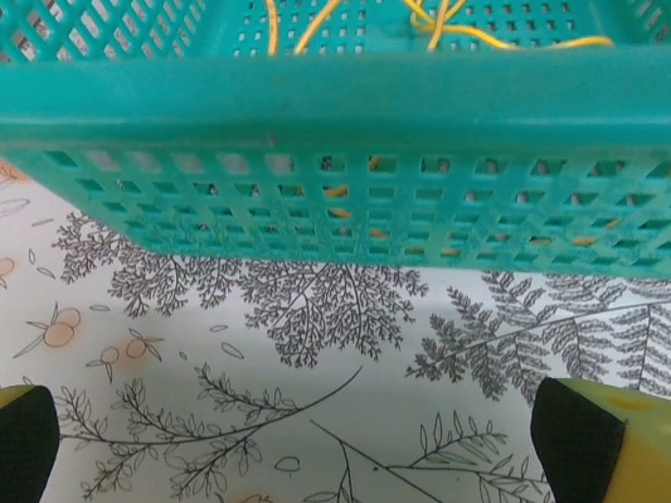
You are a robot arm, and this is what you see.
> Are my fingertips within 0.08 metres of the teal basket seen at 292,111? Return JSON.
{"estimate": true}
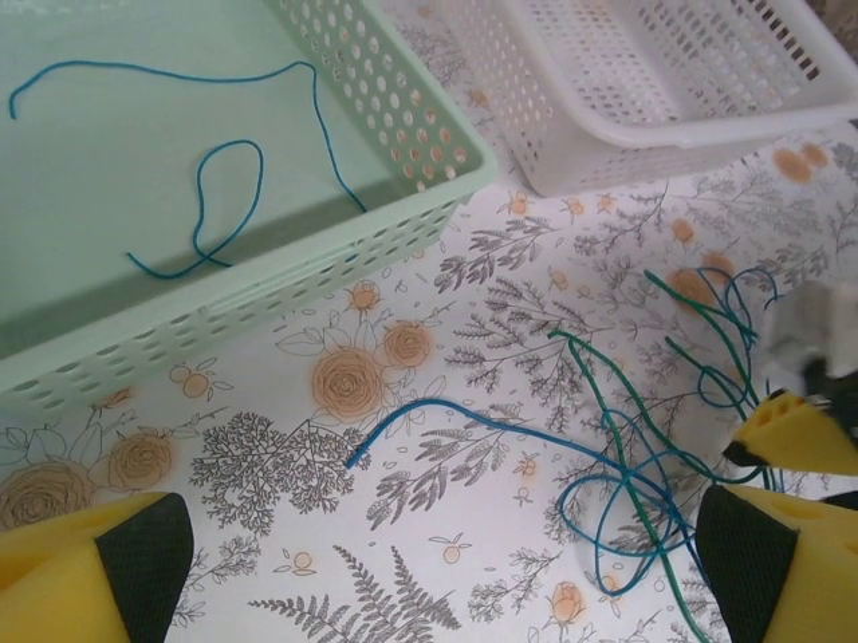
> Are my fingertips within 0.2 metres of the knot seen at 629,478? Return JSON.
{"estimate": false}
